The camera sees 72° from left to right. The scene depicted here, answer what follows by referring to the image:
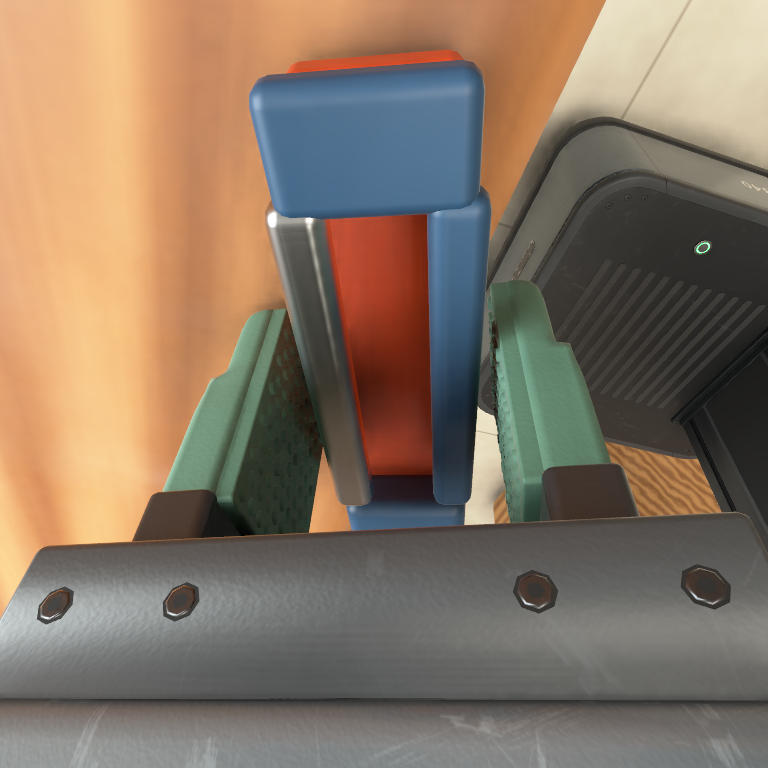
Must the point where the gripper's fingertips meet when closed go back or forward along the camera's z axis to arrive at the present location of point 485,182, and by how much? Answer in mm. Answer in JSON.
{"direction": "back", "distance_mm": 23}

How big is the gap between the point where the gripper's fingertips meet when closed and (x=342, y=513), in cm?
9.6

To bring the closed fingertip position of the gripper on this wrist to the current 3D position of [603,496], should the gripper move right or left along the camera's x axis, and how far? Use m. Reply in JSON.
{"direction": "right", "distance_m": 0.026}

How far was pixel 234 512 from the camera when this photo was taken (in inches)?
3.45

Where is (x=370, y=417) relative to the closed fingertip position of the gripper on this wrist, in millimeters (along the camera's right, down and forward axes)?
(-7, 16, 7)

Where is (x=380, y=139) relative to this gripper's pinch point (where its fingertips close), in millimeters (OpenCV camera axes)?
(-4, -27, -59)

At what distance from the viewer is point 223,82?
0.09 meters

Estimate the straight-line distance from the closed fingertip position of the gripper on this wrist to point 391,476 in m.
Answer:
0.04

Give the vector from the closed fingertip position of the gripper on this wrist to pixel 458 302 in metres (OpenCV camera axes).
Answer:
(0.009, -0.007, -0.040)

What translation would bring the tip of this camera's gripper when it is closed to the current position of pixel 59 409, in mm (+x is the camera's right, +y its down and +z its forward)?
(-101, 15, 27)

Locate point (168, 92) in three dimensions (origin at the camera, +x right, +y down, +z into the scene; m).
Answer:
(-0.038, -0.052, 0.093)

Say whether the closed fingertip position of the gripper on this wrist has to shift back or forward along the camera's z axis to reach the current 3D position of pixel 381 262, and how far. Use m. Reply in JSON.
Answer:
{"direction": "back", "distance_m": 0.027}

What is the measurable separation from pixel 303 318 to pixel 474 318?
0.03 meters

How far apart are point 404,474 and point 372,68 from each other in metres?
0.11

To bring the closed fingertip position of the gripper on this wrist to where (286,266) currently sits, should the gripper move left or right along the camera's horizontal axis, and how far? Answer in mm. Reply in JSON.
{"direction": "left", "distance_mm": 20}

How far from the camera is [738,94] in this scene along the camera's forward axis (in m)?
0.77

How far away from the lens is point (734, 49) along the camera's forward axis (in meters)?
0.73

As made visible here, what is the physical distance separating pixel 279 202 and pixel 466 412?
0.06 metres

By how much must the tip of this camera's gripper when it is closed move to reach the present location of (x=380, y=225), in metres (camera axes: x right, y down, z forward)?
(-0.004, -0.023, -0.033)

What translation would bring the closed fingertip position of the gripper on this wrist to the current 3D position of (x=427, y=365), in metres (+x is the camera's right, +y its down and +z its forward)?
(0.007, 0.002, -0.007)
